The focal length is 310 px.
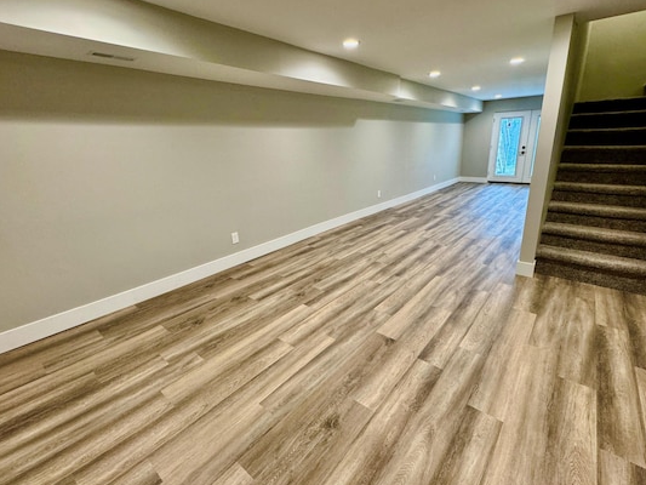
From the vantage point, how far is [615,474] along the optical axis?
132 cm

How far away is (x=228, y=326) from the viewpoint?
8.06 feet

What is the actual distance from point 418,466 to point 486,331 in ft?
4.11

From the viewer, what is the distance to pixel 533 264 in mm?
3121

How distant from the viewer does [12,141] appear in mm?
2023

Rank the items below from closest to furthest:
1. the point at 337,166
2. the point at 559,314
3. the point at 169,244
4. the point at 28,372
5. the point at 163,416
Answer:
1. the point at 163,416
2. the point at 28,372
3. the point at 559,314
4. the point at 169,244
5. the point at 337,166

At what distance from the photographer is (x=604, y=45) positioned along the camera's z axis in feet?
14.9

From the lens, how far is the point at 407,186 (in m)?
6.68

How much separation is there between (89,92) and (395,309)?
2916 millimetres

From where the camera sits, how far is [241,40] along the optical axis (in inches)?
101

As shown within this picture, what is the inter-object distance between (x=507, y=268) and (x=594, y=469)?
2281 mm

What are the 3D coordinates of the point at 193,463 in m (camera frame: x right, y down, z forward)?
(-0.59, 1.00, 1.45)

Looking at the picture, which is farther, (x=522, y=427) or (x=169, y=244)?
(x=169, y=244)

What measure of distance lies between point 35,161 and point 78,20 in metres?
0.99

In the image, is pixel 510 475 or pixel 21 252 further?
pixel 21 252

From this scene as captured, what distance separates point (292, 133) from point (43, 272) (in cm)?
283

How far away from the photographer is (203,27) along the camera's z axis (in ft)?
7.64

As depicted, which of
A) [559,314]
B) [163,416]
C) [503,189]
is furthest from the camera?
[503,189]

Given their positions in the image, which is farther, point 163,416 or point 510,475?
point 163,416

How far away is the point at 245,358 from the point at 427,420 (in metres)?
1.18

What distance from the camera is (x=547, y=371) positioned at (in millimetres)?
1902

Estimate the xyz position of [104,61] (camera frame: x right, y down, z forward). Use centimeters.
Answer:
(-160, -134, 221)

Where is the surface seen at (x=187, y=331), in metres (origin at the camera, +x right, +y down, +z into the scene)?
(-1.04, 0.68, 2.41)
